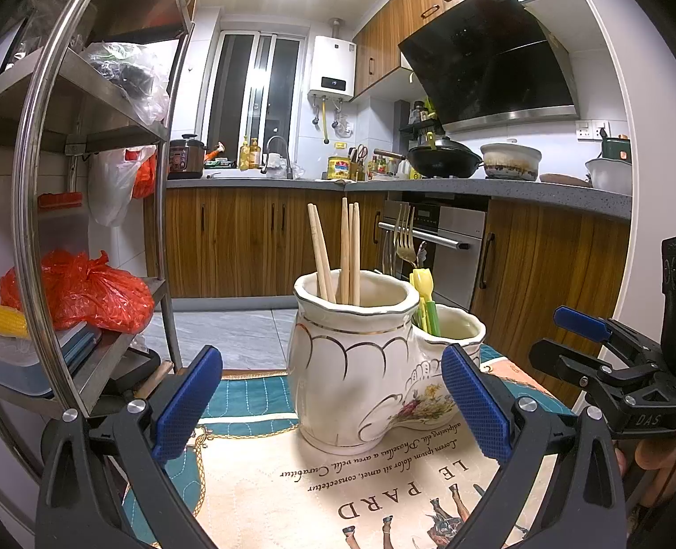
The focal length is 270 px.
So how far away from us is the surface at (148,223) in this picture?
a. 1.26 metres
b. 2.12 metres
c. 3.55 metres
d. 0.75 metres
a
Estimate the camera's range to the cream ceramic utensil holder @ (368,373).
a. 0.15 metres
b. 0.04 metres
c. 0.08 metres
a
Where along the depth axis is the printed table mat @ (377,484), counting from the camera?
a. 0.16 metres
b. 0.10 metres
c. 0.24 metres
a
